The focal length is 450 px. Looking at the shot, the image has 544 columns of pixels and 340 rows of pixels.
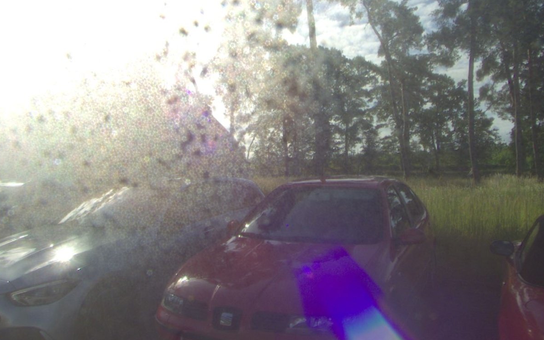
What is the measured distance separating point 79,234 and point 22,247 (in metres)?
0.54

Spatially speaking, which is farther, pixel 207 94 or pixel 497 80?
pixel 497 80

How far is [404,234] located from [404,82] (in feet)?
161

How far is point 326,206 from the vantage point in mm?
5011

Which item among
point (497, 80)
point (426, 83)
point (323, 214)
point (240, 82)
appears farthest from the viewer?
point (426, 83)

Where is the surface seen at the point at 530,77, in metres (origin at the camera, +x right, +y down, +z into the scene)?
(22.25, -7.73, 40.04)

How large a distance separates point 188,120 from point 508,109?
46057 millimetres

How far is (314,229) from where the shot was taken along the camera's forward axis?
5050 mm

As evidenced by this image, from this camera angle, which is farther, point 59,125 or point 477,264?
point 59,125

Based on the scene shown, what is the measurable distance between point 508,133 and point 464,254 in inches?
1757

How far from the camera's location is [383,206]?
4.64 metres

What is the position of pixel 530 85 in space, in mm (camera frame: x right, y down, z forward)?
(22235, -6998, 39977)

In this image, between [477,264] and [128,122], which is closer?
[477,264]

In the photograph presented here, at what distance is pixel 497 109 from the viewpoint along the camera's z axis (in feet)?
167

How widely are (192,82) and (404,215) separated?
386 inches

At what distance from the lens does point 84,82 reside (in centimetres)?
2486

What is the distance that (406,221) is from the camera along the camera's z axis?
13.9 feet

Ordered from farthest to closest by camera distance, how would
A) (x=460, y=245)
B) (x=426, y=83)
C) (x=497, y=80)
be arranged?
(x=426, y=83), (x=497, y=80), (x=460, y=245)

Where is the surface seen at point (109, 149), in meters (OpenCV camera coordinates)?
(-10.11, -1.20, 27.35)

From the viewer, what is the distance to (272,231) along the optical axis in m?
4.90

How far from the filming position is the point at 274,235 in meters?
4.05

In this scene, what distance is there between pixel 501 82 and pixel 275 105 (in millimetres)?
24661

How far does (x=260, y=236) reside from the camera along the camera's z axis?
13.1 feet
